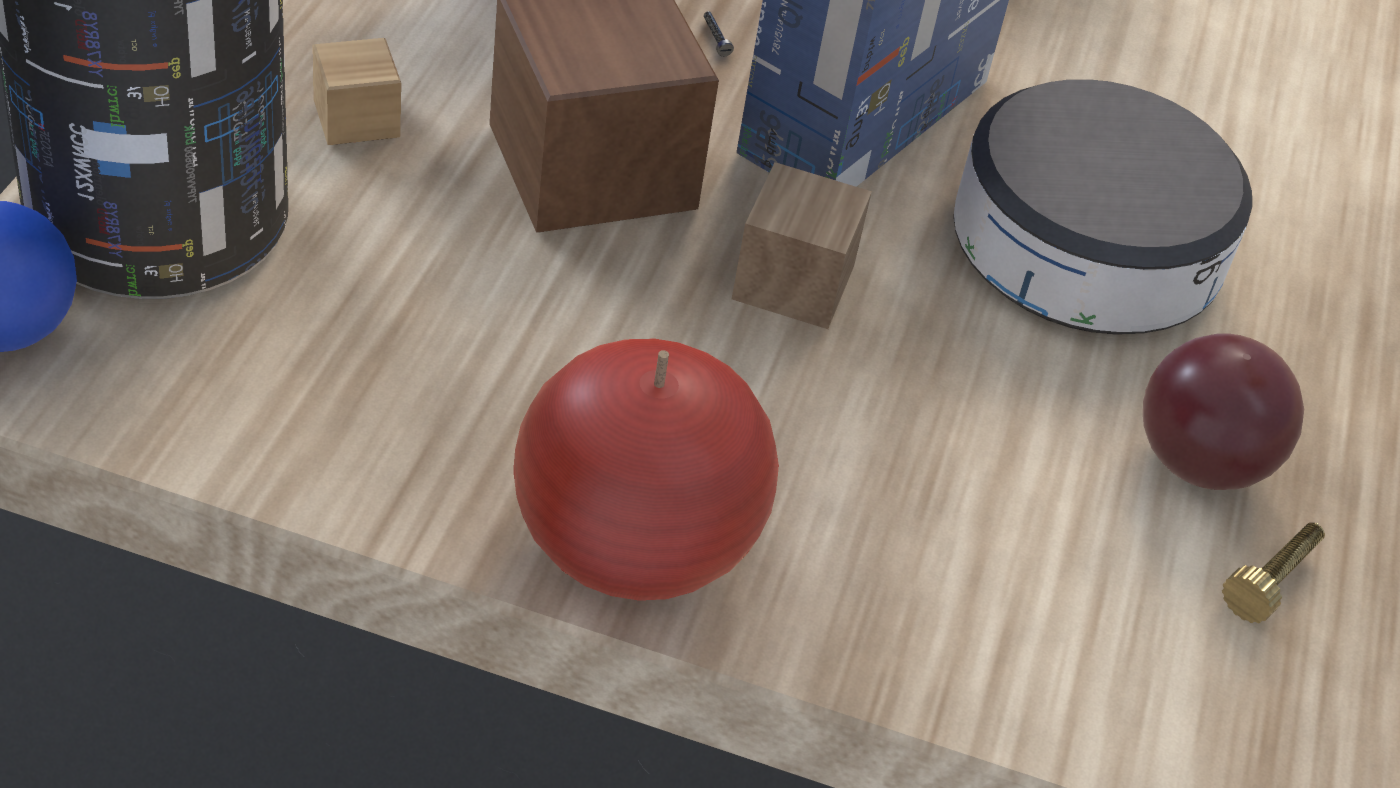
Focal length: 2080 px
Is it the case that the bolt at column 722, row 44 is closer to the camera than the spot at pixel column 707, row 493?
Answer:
no
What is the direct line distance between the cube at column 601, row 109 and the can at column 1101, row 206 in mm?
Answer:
Going straight from the cube at column 601, row 109 to the can at column 1101, row 206 covers 147mm.
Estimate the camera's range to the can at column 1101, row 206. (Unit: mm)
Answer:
In this image, the depth of the can at column 1101, row 206 is roughly 601mm.
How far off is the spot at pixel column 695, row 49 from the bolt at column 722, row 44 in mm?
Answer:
distance from the bolt at column 722, row 44 to the spot at pixel column 695, row 49 is roughly 82mm
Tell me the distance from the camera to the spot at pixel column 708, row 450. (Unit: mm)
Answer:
From the viewpoint of this photo, the spot at pixel column 708, row 450 is 488mm away.
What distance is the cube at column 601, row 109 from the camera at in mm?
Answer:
The distance from the camera to the cube at column 601, row 109 comes out to 588mm.
